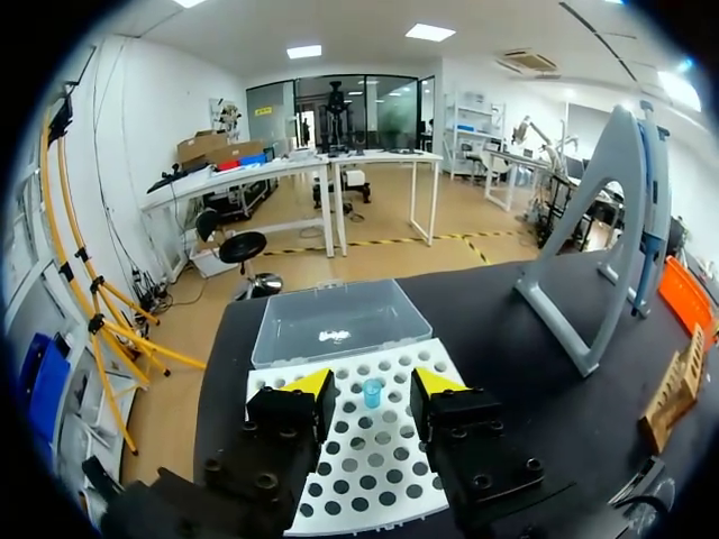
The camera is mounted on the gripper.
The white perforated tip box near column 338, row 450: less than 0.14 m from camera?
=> yes
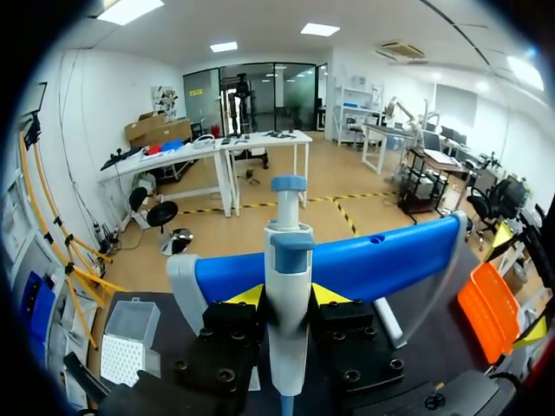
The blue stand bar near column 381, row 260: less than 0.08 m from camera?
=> no
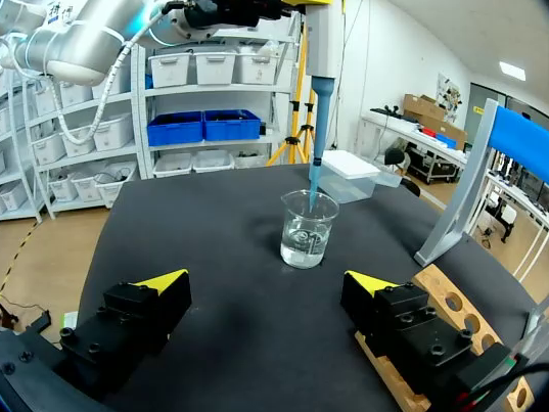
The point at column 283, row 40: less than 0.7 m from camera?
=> no
